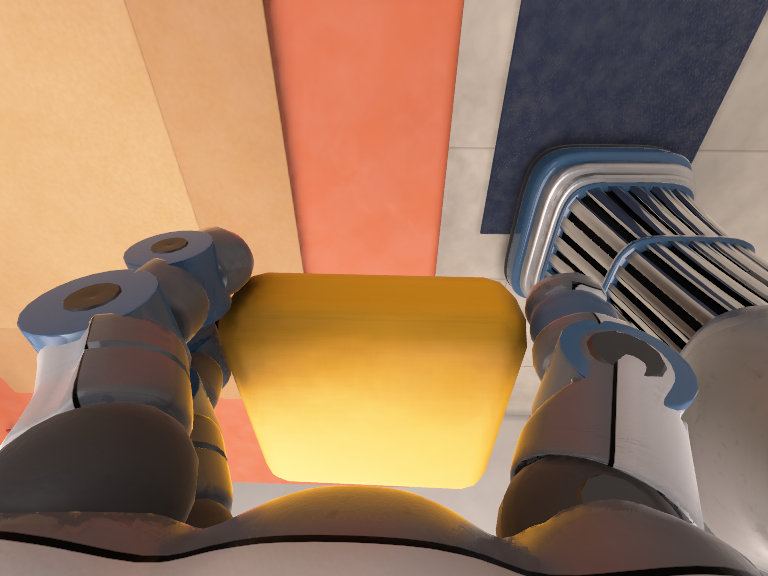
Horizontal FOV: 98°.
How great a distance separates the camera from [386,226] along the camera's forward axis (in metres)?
0.441

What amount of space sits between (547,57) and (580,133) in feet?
0.825

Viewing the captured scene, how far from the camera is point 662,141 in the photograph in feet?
3.467

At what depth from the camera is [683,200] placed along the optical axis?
2.896 feet

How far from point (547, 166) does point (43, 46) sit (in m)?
1.073

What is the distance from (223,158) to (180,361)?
390 mm

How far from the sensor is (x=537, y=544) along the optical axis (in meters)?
0.040

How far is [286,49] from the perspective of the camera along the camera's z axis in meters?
0.338

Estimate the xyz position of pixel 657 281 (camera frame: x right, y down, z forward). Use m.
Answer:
(0.561, -0.013, 0.683)

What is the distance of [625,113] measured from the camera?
3.336ft

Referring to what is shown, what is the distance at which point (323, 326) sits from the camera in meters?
0.098

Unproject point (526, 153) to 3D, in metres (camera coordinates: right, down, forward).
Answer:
(0.466, -0.439, 1.087)

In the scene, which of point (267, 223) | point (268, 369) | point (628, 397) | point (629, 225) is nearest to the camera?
point (628, 397)

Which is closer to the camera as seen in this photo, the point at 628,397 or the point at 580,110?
the point at 628,397

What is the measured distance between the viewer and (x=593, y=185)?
36.26 inches

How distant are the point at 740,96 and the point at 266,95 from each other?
55.17 inches

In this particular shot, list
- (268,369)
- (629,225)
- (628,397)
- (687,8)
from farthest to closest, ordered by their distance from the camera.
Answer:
1. (687,8)
2. (629,225)
3. (268,369)
4. (628,397)

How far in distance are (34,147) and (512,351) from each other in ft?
1.825

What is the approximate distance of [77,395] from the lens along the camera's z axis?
0.047 metres

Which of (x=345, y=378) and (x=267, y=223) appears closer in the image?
(x=345, y=378)

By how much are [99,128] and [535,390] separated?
189.0 cm

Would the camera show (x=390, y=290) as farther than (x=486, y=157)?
No

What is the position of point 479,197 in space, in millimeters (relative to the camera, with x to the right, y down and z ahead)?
(339, -322, 1182)
